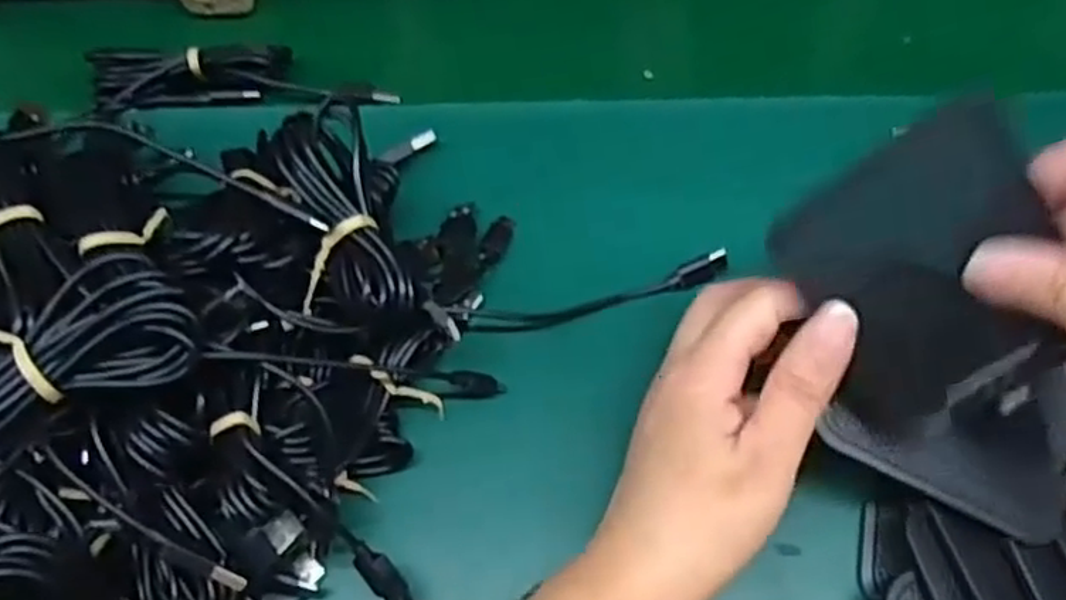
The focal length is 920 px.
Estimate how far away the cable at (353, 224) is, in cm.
34.1
